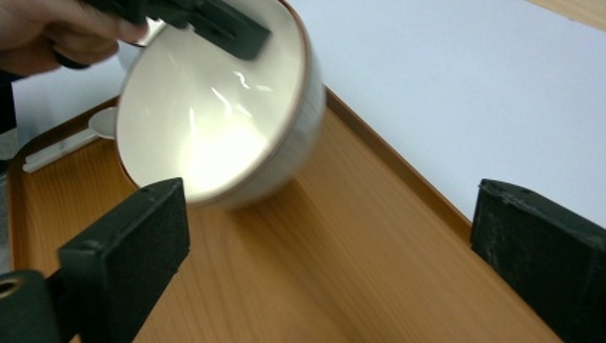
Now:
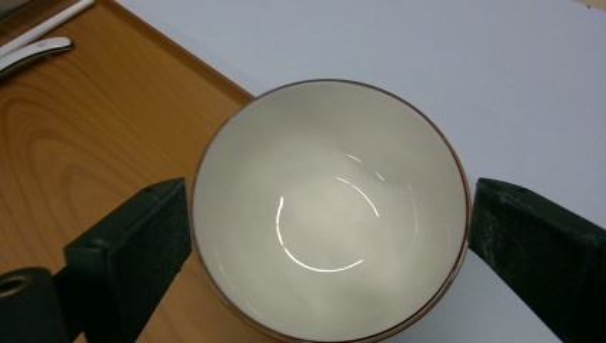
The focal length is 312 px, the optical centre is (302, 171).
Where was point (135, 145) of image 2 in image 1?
[295, 207]
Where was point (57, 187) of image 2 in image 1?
[217, 233]
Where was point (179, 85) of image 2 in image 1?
[345, 152]
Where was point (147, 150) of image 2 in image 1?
[308, 217]
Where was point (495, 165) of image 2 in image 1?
out of view
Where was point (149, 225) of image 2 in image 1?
on the gripper
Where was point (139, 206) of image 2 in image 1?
on the gripper
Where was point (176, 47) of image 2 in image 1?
[348, 112]
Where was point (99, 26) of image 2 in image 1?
hidden
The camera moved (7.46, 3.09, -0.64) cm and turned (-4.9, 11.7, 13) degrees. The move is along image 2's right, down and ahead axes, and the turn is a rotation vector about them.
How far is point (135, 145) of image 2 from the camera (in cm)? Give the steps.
In image 1: (295, 207)
Lens distortion: small
With the camera's turn undone = (295, 207) rotated by (4.9, -11.7, -13) degrees = (236, 189)
Disparity in x = 236 - 135 = 101 px
Pixels from centre = 236 - 302 = -66 px
Depth = (focal length * move right - pixels from centre * move ahead) / disparity = (312 * 7.46 - (-66) * (-0.64)) / 101 = (2327.52 - 42.24) / 101 = 2285.28 / 101 = 22.6 cm
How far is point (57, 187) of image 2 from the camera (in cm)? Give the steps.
In image 1: (217, 233)
Lens distortion: small
With the camera's turn undone = (217, 233) rotated by (4.9, -11.7, -13) degrees = (161, 235)
Disparity in x = 161 - 57 = 104 px
Pixels from centre = 161 - 302 = -141 px
Depth = (focal length * move right - pixels from centre * move ahead) / disparity = (312 * 7.46 - (-141) * (-0.64)) / 104 = (2327.52 - 90.24) / 104 = 2237.28 / 104 = 21.5 cm
